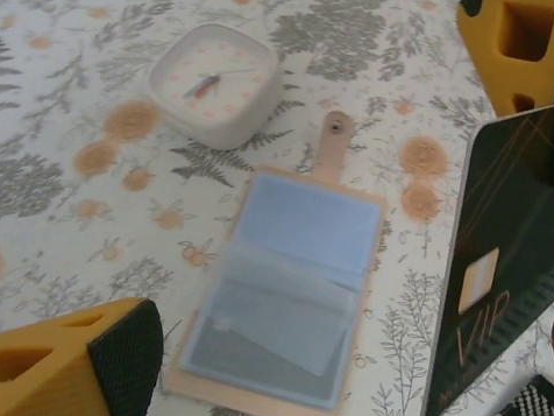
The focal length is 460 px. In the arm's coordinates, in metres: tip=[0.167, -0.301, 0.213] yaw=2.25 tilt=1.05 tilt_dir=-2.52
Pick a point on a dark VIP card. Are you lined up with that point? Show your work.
Dark VIP card: pixel (526, 234)
Where the gripper would land if it went straight down: (325, 412)
Gap right in the image ≈ 0.032 m
Gap up in the image ≈ 0.011 m
Image right, in the arm's axes = (cos(yaw), sin(yaw)) = (cos(2.25), sin(2.25)) = (-0.628, 0.778)
Image up, in the arm's axes = (-sin(yaw), cos(yaw)) = (-0.778, -0.628)
Move = gap right × image right + gap up × image up = 0.032 × (-0.628, 0.778) + 0.011 × (-0.778, -0.628) = (-0.029, 0.018) m
New position = tip + move = (0.167, -0.301) + (-0.029, 0.018) = (0.138, -0.283) m
Distance to move = √((-0.029)² + 0.018²) = 0.034 m
Lined up (within 0.02 m)? 0.034 ≥ 0.02, so no
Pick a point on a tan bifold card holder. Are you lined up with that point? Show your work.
Tan bifold card holder: pixel (267, 345)
Where the gripper would land if it went straight down: (325, 412)
Gap right in the image ≈ -0.036 m
Gap up in the image ≈ 0.035 m
Image right, in the arm's axes = (cos(yaw), sin(yaw)) = (cos(2.25), sin(2.25)) = (-0.628, 0.778)
Image up, in the arm's axes = (-sin(yaw), cos(yaw)) = (-0.778, -0.628)
Move = gap right × image right + gap up × image up = -0.036 × (-0.628, 0.778) + 0.035 × (-0.778, -0.628) = (-0.005, -0.050) m
New position = tip + move = (0.167, -0.301) + (-0.005, -0.050) = (0.162, -0.351) m
Distance to move = √((-0.005)² + (-0.050)²) = 0.050 m
Lined up (within 0.02 m)? 0.050 ≥ 0.02, so no
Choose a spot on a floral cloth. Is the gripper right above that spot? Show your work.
Floral cloth: pixel (104, 206)
Where the gripper would land if it went straight down: (325, 412)
Gap right in the image ≈ -0.161 m
Gap up in the image ≈ 0.127 m
Image right, in the arm's axes = (cos(yaw), sin(yaw)) = (cos(2.25), sin(2.25)) = (-0.628, 0.778)
Image up, in the arm's axes = (-sin(yaw), cos(yaw)) = (-0.778, -0.628)
Move = gap right × image right + gap up × image up = -0.161 × (-0.628, 0.778) + 0.127 × (-0.778, -0.628) = (0.002, -0.205) m
New position = tip + move = (0.167, -0.301) + (0.002, -0.205) = (0.169, -0.506) m
Distance to move = √(0.002² + (-0.205)²) = 0.205 m
Lined up (within 0.02 m)? 0.205 ≥ 0.02, so no
